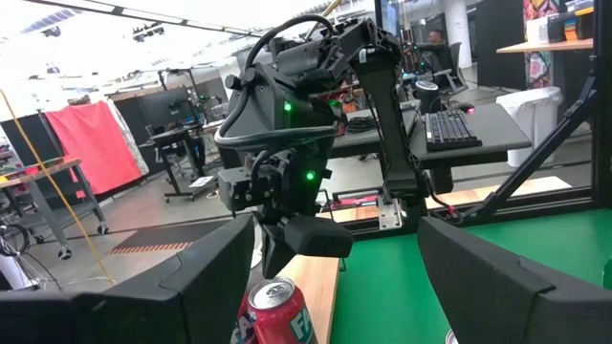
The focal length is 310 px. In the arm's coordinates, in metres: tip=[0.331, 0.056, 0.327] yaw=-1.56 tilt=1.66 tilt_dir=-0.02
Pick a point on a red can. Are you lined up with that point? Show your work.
Red can: pixel (277, 313)
Spot straight below the gripper: below the picture
Offset right in the picture ≈ -0.086 m
Offset up in the picture ≈ 0.179 m
Picture right, in the arm's axes = (cos(yaw), sin(yaw)) = (cos(-1.56), sin(-1.56)) = (0.011, -1.000)
Picture up, in the arm's axes = (-sin(yaw), cos(yaw)) = (1.000, 0.011)
Move = offset right × picture right + offset up × picture up = -0.086 × (0.011, -1.000) + 0.179 × (1.000, 0.011) = (0.178, 0.088) m
Target = tip + move = (0.331, 0.056) + (0.178, 0.088) = (0.509, 0.144) m
Length of the move = √(0.178² + 0.088²) = 0.199 m
Lined up (within 0.02 m)? 0.199 ≥ 0.02, so no
